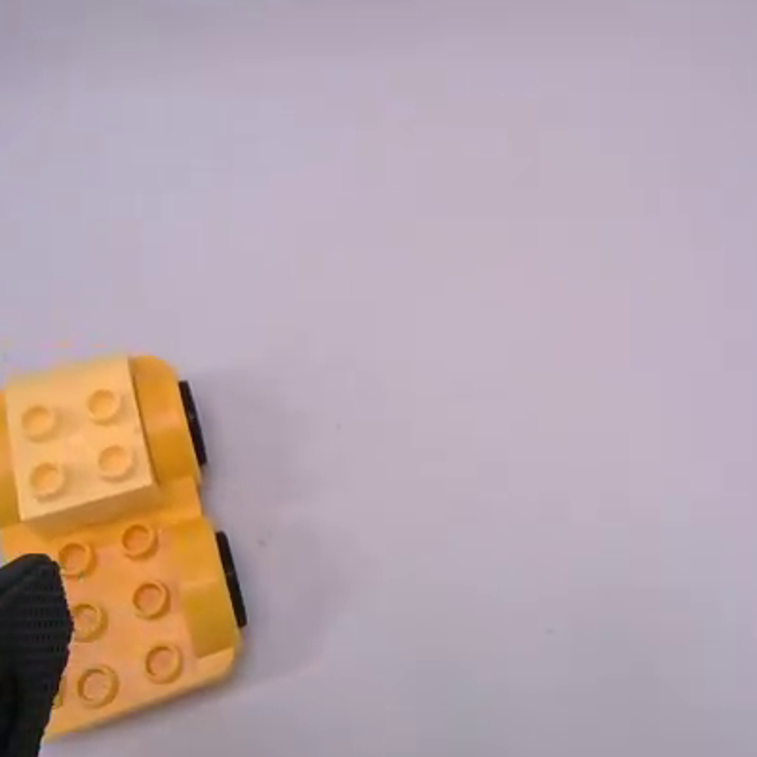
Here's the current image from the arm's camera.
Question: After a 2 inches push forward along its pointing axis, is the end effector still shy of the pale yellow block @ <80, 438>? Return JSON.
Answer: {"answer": true}

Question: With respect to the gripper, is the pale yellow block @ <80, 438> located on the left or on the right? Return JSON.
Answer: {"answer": "left"}

